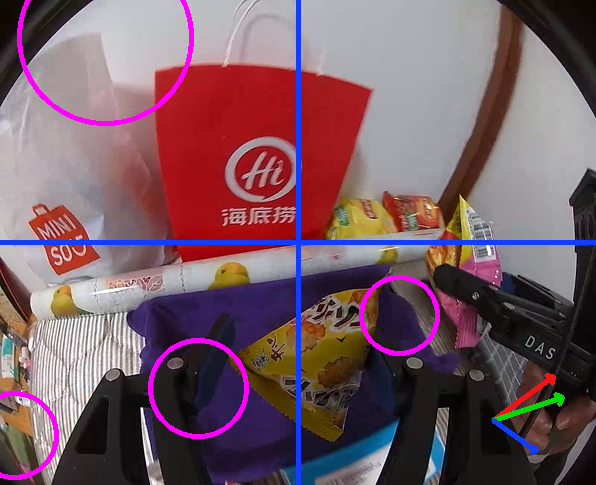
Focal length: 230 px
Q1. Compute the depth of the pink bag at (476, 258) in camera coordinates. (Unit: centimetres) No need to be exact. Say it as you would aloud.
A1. Twelve centimetres.

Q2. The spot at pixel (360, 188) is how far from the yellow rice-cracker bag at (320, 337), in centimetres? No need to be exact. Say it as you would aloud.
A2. Forty-four centimetres.

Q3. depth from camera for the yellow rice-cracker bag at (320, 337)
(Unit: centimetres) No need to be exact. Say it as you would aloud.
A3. Nine centimetres.

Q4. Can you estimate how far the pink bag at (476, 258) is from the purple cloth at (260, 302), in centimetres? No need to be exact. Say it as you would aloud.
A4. Twenty-four centimetres.

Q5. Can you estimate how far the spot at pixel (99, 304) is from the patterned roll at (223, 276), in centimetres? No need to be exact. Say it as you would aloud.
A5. Seventeen centimetres.

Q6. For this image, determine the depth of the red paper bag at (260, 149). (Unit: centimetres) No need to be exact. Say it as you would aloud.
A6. Twenty-two centimetres.

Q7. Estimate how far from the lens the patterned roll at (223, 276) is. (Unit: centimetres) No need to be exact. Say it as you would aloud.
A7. Twenty-six centimetres.

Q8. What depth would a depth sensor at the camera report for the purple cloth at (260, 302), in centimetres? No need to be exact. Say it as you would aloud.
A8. Twenty-nine centimetres.

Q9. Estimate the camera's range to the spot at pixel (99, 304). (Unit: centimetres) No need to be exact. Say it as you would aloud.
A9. Twenty-one centimetres.

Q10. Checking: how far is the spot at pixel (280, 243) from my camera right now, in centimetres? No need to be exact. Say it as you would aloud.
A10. Thirty-four centimetres.

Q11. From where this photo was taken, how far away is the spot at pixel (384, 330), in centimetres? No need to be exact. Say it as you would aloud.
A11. Twenty-nine centimetres.

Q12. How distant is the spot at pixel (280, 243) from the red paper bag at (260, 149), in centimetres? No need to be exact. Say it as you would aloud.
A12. Fifteen centimetres.

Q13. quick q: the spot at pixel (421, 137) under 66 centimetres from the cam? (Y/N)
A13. Y.

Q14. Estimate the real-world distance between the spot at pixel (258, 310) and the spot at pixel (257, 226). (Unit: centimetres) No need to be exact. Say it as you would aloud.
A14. Eleven centimetres.

